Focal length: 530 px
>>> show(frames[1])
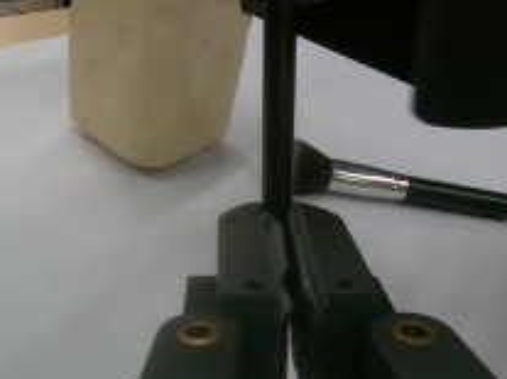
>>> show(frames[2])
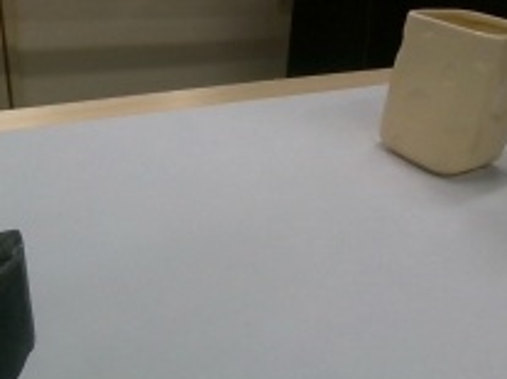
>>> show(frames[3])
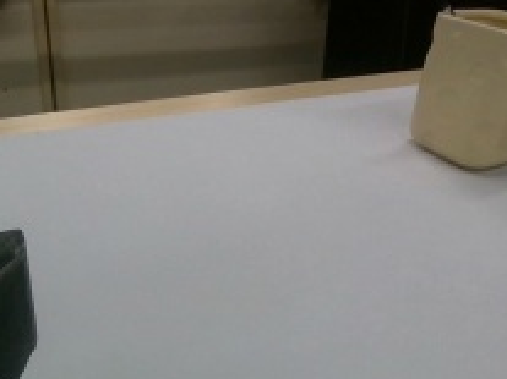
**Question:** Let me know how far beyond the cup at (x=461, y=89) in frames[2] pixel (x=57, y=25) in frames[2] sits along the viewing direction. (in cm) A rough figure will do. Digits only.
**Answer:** 105

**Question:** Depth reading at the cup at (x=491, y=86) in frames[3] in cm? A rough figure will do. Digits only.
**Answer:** 40

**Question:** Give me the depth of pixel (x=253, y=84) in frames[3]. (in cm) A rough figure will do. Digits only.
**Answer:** 185

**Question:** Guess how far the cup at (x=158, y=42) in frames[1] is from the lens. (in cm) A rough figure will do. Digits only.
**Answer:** 26

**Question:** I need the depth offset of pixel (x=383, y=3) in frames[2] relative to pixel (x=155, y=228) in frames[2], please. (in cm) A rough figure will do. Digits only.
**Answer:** 94

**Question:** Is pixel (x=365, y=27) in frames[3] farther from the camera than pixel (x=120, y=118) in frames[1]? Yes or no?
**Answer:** Yes

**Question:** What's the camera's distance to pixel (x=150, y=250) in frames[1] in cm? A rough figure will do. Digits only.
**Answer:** 26

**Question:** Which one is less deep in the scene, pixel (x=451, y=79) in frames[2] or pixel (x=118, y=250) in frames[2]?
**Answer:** pixel (x=118, y=250) in frames[2]

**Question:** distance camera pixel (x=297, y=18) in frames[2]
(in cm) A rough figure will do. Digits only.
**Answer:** 149

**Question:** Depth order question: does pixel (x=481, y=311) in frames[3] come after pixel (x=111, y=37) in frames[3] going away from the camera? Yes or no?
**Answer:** No

